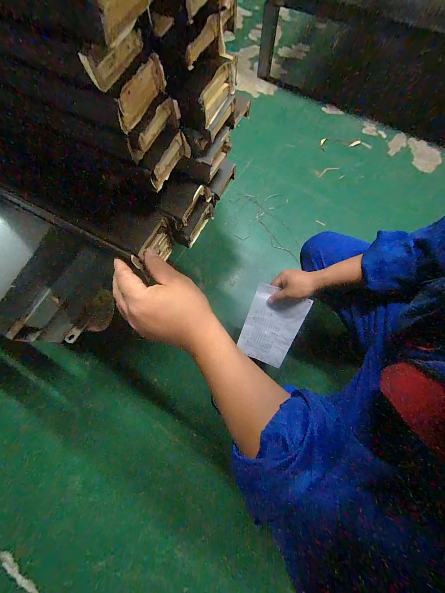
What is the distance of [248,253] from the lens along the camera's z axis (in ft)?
2.976

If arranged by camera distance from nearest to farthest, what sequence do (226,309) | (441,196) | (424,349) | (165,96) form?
(165,96)
(424,349)
(226,309)
(441,196)

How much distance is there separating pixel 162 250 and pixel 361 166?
1.154 meters

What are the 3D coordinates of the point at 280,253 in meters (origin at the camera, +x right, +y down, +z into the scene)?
(0.228, -0.169, 0.903)

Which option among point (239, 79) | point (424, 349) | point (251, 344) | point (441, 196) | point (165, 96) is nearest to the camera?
point (165, 96)

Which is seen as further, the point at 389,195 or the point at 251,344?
the point at 389,195

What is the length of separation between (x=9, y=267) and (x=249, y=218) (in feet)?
2.552

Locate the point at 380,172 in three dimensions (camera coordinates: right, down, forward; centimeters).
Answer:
(73.1, -57.5, 105.4)

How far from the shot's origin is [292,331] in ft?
2.007

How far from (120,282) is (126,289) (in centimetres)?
1.5

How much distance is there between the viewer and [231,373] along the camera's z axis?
0.800ft

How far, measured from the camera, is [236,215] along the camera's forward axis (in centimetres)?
94.6

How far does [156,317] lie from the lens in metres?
0.239

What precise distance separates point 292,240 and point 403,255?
0.537 m

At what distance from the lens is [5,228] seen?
1.217 feet

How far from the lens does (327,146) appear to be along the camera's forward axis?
1029 mm

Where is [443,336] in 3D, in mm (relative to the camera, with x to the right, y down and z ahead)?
(350, 63, 361)

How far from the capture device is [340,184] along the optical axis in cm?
104.7

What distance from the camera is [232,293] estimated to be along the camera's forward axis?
2.708 feet

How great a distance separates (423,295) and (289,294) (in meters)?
0.238

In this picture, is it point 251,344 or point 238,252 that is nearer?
point 251,344

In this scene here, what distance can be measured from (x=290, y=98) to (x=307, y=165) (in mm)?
449
